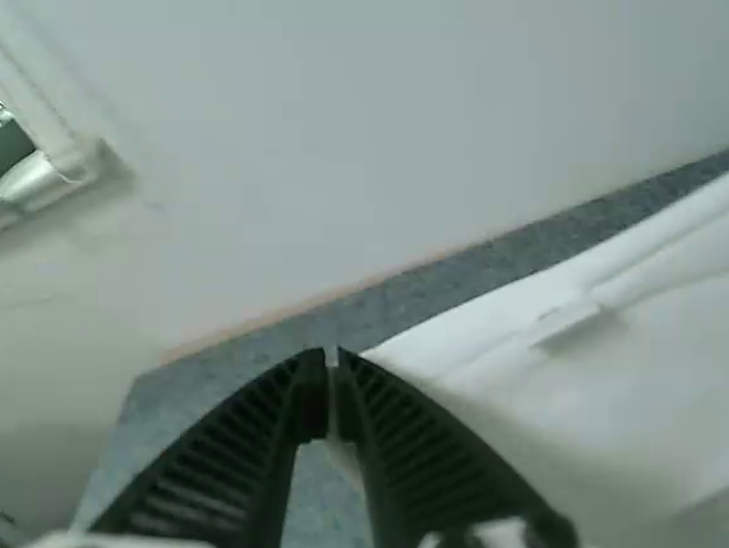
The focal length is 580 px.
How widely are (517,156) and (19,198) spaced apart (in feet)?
1.726

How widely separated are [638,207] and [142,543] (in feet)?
1.789

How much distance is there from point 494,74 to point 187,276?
16.04 inches

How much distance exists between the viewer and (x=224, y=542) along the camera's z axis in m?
0.079

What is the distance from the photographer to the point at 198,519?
8.2 centimetres

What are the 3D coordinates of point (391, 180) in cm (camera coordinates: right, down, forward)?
(2.7, -9.6, 58.9)

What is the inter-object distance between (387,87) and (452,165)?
0.332 ft

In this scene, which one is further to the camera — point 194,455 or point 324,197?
point 324,197

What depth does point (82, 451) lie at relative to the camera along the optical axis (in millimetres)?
907

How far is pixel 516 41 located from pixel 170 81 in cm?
31.5

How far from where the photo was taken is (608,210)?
549 mm

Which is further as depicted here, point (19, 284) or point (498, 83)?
point (19, 284)

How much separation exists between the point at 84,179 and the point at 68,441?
0.497 metres

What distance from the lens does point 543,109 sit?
0.531 metres

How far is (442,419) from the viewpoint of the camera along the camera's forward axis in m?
0.104

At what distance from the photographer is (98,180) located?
0.604 m

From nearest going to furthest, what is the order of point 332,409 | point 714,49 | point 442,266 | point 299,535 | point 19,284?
point 332,409
point 299,535
point 714,49
point 442,266
point 19,284

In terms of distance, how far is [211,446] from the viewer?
0.097 meters

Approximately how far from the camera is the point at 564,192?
1.892ft

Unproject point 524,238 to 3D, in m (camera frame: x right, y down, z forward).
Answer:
(0.159, -0.036, 0.574)

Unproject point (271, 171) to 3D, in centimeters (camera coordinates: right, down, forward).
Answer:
(-9.6, -10.5, 58.8)

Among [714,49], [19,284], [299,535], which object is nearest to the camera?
[299,535]

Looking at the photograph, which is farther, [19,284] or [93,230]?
[19,284]
